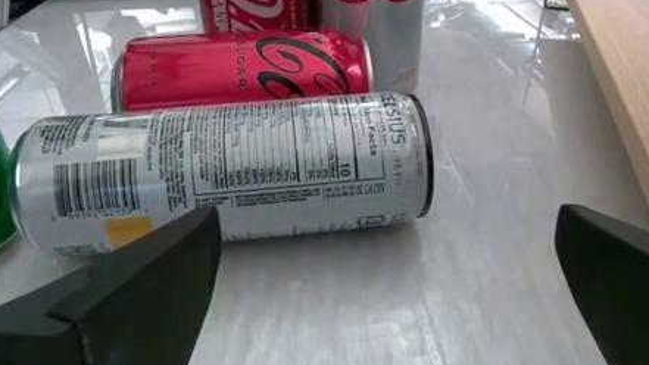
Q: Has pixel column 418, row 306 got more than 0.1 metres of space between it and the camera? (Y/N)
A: Y.
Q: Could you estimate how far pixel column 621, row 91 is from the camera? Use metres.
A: 0.219 metres, roughly.
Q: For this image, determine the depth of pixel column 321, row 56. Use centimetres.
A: Around 22.7 centimetres.
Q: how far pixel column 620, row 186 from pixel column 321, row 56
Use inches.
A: 6.4 inches or so.
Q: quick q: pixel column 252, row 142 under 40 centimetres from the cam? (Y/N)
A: Y.
